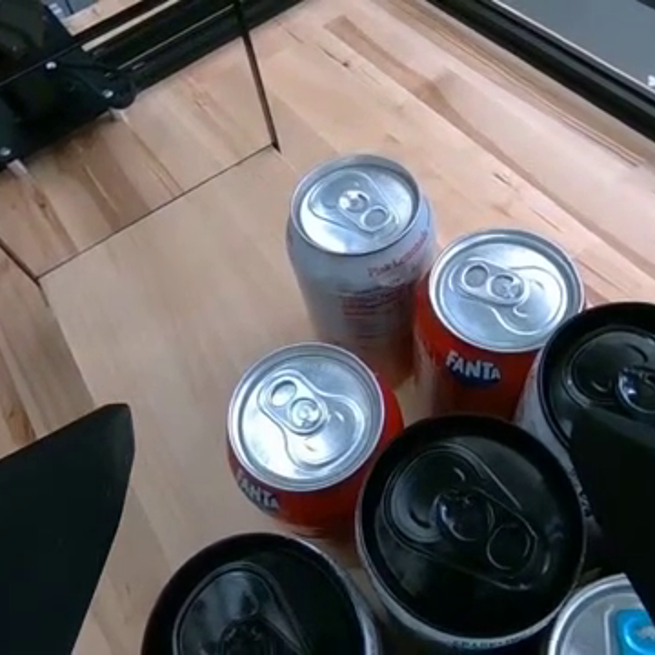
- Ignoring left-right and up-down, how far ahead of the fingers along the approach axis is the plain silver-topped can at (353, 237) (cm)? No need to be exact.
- 14 centimetres
